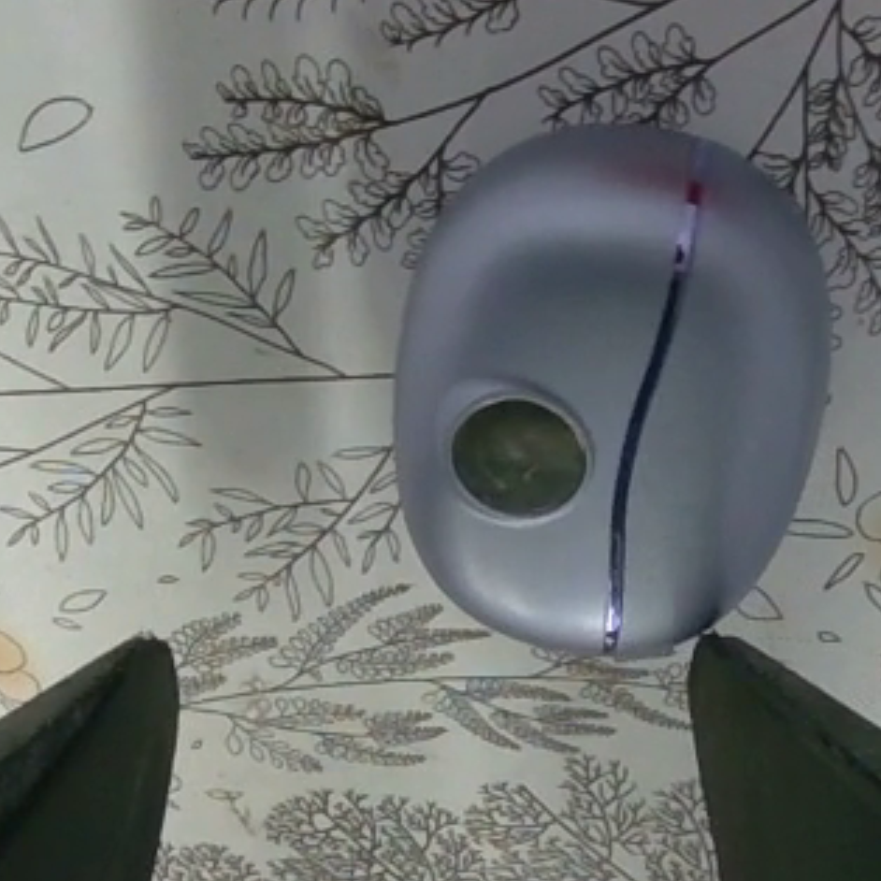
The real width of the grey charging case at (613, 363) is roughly 4.8 centimeters.
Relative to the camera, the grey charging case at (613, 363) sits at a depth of 12.6 centimeters.
